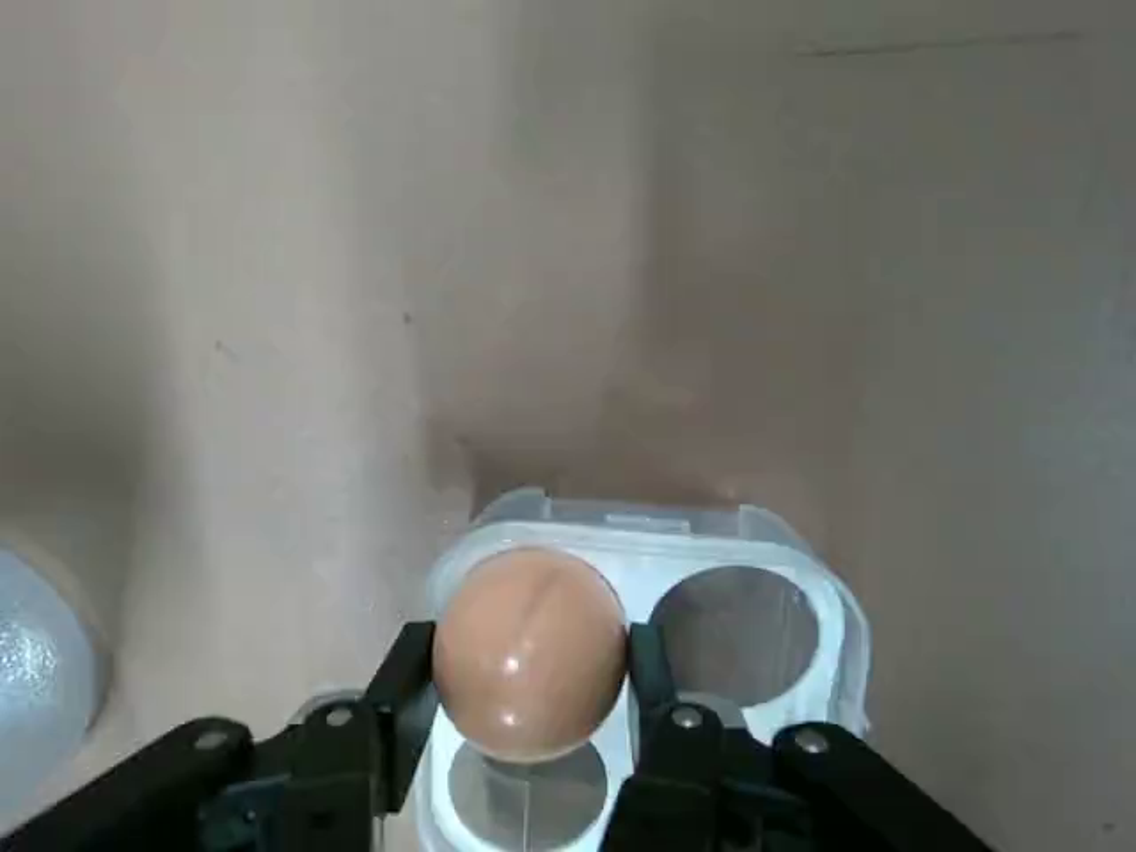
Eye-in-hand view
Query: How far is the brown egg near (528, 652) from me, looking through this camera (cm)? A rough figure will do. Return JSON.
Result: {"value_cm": 13}
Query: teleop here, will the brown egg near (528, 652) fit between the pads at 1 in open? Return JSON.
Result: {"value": false}
